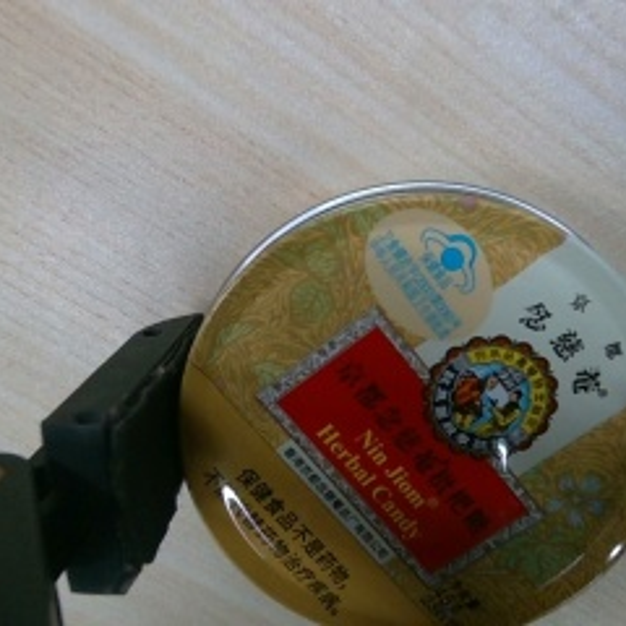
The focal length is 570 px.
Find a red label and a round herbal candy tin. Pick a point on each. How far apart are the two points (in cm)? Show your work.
Red label: pixel (442, 502), depth: about 7.2 cm
Round herbal candy tin: pixel (426, 400), depth: about 6.9 cm
Offset across the image: about 1.4 cm
Depth offset = 7.2 - 6.9 = 0.3 cm
Total distance = sqrt(offset across the image^2 + depth offset^2) = sqrt(1.4^2 + 0.3^2) = 1.4 cm
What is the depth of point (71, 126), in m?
0.093
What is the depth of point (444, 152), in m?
0.093
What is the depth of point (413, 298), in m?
0.067
